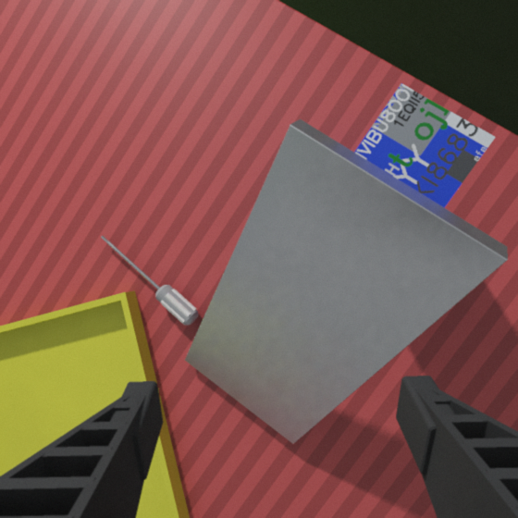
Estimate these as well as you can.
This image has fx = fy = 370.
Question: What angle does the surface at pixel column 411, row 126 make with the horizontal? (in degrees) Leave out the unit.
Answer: 0

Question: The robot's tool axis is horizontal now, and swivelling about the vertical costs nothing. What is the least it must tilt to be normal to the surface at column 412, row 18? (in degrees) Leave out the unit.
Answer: 0

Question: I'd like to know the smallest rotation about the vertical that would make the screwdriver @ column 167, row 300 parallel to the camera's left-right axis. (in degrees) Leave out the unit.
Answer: 40

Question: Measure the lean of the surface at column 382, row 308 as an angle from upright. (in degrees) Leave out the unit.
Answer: 54

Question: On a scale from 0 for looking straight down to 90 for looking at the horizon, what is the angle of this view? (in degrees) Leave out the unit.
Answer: 10

